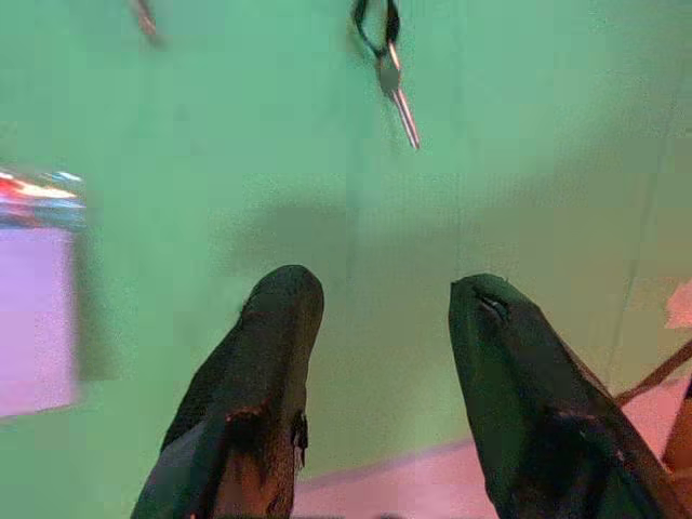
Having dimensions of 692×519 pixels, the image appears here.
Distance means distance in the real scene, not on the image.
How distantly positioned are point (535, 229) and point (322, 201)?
0.411 feet

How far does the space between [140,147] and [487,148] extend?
0.525ft

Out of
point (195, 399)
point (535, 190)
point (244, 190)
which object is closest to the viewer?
point (195, 399)

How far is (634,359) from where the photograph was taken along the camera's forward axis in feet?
1.073

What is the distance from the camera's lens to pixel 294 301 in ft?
0.270

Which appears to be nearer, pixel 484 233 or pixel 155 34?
pixel 155 34

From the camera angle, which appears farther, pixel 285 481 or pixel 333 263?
pixel 333 263

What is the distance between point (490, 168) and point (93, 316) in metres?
0.208

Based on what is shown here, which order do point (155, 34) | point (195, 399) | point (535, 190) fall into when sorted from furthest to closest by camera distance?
point (535, 190) > point (155, 34) > point (195, 399)

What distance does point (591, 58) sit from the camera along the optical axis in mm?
210

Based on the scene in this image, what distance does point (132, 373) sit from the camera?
0.761 feet

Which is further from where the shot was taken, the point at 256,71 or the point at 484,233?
the point at 484,233

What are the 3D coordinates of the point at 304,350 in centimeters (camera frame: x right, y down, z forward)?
(-0.8, 1.7, 8.2)

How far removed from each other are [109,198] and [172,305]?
2.36 inches

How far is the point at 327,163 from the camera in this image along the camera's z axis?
204mm

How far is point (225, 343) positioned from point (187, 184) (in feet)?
0.455

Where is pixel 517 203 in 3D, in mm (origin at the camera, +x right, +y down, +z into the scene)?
(91, -30, 239)

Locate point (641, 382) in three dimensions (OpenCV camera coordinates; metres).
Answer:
(0.229, 0.097, 0.343)

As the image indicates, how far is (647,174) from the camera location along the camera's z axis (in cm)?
25.0

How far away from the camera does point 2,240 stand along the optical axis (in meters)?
0.172

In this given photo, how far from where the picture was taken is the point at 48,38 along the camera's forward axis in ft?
0.513

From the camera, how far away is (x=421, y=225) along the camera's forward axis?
0.231 meters

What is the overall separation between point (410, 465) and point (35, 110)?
30.8 cm
